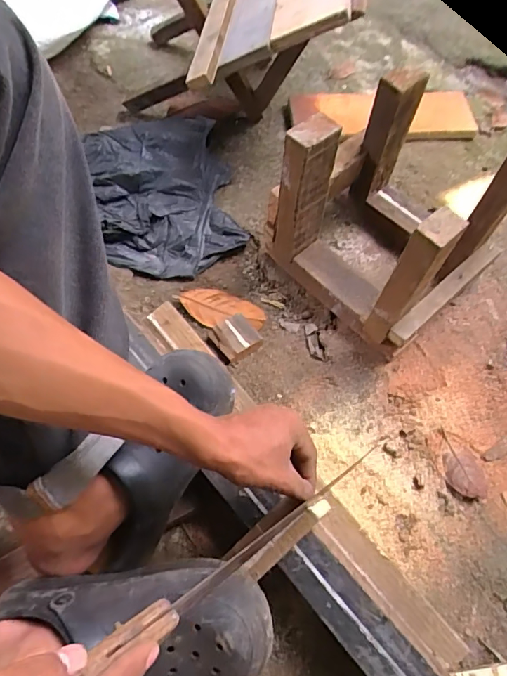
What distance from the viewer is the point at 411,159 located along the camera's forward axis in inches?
35.92

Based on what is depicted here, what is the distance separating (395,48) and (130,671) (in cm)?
123.0

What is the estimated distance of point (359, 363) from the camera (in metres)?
0.700

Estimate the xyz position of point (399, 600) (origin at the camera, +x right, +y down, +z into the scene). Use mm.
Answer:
(152, 273, 500)

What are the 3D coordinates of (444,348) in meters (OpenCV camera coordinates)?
(0.287, 0.016, 0.724)

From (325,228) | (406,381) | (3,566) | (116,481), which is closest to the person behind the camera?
(116,481)

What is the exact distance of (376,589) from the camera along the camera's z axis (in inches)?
19.87

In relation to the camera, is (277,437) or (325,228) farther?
(325,228)

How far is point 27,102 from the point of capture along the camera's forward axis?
0.300m

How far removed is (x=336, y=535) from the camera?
533 millimetres

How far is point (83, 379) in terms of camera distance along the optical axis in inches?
12.25

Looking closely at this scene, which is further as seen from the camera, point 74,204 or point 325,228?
point 325,228

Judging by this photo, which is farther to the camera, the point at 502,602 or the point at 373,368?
the point at 373,368

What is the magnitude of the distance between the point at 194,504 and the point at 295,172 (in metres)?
0.432

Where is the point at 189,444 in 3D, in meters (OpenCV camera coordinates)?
(-0.048, 0.081, 0.364)

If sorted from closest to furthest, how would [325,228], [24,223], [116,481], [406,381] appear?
[24,223] < [116,481] < [406,381] < [325,228]

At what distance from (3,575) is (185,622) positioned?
0.926ft

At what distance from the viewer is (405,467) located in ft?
2.111

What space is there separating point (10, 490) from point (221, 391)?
0.699 ft

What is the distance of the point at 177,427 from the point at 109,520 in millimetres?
185

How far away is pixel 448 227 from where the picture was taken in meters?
0.509

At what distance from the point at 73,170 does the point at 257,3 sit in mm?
560

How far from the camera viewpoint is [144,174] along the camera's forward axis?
823mm
